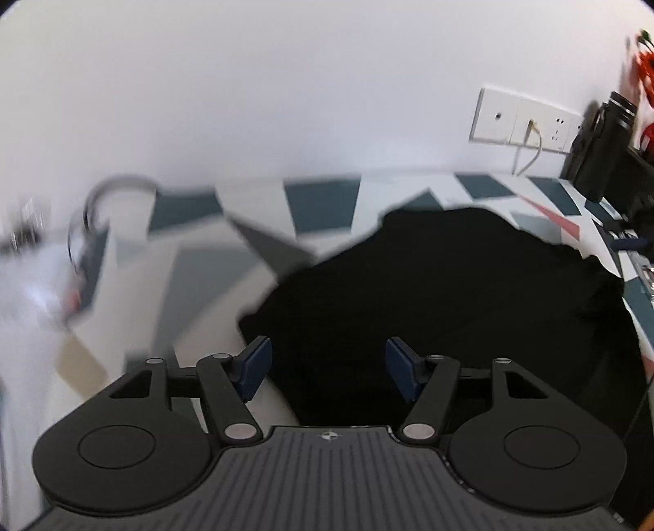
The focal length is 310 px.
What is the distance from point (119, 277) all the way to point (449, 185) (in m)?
0.458

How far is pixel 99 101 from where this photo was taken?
0.841 feet

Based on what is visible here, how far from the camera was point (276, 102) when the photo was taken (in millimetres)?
327

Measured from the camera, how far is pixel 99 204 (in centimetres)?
34.2

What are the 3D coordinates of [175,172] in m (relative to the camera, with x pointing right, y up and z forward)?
(-0.205, 0.132, 0.357)

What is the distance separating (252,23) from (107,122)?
218mm

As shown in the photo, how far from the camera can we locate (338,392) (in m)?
0.211

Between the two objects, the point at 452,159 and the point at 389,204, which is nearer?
the point at 389,204

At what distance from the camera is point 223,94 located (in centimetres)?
30.3

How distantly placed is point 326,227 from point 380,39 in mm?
245

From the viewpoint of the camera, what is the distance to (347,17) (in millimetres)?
260

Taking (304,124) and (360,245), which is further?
(304,124)

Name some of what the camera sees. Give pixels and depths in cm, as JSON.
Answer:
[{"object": "black garment", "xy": [442, 302], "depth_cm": 26.6}]

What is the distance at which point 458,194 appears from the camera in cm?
40.5

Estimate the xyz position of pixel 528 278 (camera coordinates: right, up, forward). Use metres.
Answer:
(0.220, -0.008, 0.286)

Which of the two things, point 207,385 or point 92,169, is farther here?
point 92,169

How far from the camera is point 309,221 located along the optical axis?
34.9cm

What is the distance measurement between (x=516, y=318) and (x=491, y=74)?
0.343m
